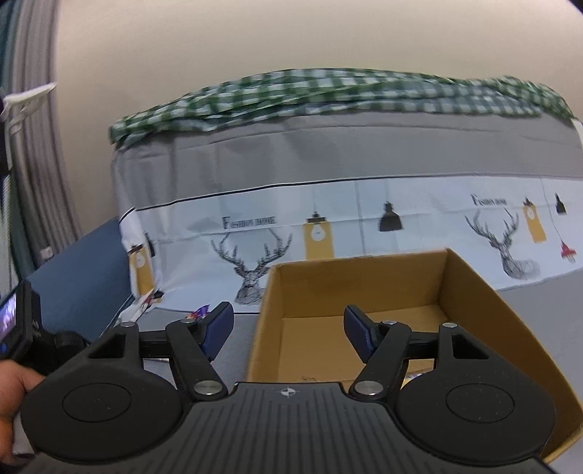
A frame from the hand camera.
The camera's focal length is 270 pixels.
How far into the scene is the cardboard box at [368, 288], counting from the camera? 403 millimetres
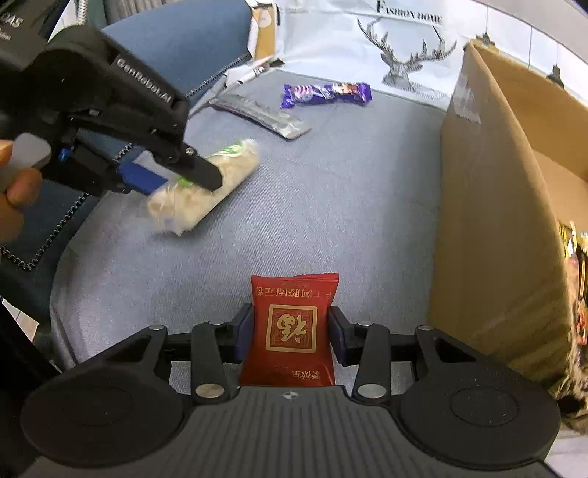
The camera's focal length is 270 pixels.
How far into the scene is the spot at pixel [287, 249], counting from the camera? 212 millimetres
